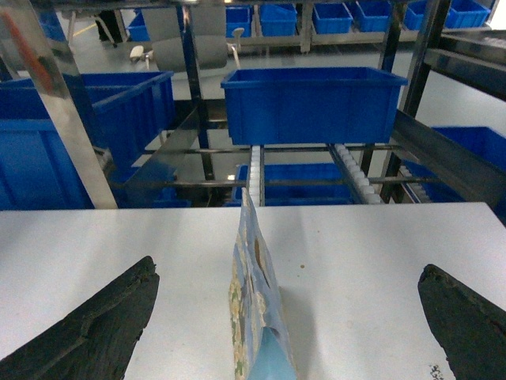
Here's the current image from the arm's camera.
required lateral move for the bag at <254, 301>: left
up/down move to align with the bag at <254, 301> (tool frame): down by 10 centimeters
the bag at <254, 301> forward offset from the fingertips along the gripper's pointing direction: 8 centimeters
